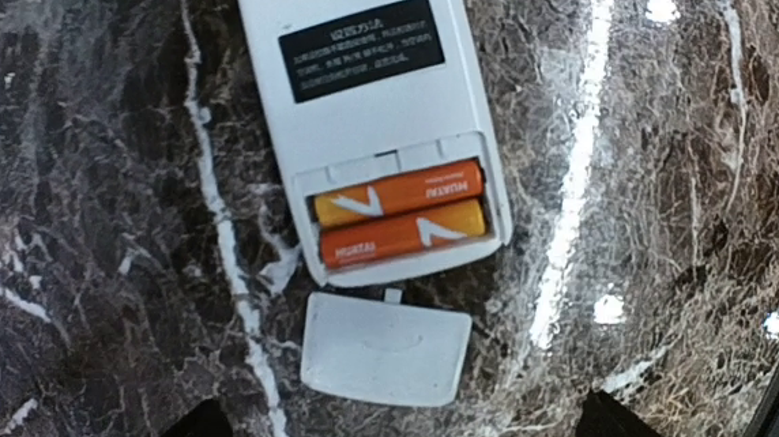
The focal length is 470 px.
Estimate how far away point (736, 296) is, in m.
0.136
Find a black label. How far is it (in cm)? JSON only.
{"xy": [384, 41], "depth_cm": 10.6}
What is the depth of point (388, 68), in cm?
10.7
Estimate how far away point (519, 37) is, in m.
0.122
